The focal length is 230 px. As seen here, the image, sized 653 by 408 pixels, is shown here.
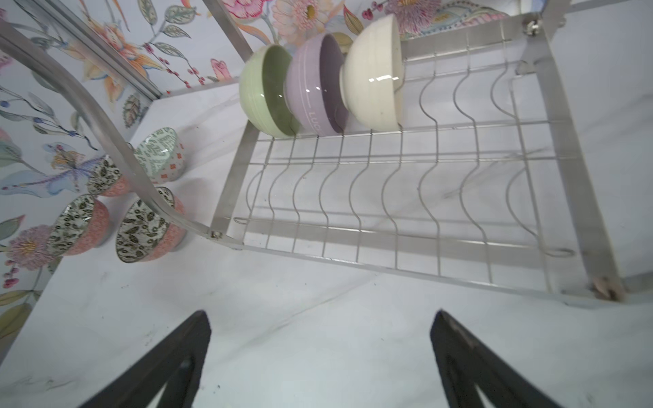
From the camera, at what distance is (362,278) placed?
0.877 ft

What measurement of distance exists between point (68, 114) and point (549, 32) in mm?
905

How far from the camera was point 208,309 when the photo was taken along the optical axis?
323 millimetres

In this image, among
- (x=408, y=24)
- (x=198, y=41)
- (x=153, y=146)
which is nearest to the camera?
(x=408, y=24)

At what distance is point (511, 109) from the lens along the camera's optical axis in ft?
0.925

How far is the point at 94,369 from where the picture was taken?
34.9cm

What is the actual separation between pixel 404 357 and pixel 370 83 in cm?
25.5

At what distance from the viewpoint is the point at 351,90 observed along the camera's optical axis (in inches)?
9.73

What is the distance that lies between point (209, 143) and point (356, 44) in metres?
0.368

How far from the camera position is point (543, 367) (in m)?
0.189

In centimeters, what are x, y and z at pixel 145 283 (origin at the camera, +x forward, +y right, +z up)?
(38.5, -29.3, -14.3)

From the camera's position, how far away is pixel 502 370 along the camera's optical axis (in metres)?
0.063

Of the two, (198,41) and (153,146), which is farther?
(198,41)

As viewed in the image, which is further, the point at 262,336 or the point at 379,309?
the point at 262,336

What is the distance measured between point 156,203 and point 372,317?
0.829 feet

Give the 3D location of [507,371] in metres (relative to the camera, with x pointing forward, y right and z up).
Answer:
(0.062, 0.052, -0.046)

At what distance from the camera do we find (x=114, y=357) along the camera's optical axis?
1.129ft

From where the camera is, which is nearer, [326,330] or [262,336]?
[326,330]

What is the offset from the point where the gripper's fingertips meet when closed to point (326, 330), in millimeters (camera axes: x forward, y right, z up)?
(164, 10, -95)

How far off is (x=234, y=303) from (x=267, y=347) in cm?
7.4

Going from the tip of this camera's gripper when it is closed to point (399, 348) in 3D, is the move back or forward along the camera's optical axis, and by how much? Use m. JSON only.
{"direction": "forward", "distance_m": 0.134}

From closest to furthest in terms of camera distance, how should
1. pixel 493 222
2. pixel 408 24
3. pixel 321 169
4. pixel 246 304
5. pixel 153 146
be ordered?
pixel 493 222 < pixel 246 304 < pixel 321 169 < pixel 408 24 < pixel 153 146

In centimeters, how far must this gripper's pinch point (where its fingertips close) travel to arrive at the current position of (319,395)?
20.3

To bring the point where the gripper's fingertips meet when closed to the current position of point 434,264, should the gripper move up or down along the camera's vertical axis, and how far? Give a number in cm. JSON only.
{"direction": "down", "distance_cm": 2.2}

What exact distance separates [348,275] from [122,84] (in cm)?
79.3

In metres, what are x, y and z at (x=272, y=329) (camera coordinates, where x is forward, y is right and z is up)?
(0.279, -0.055, -0.157)

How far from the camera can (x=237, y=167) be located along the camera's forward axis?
0.330 metres
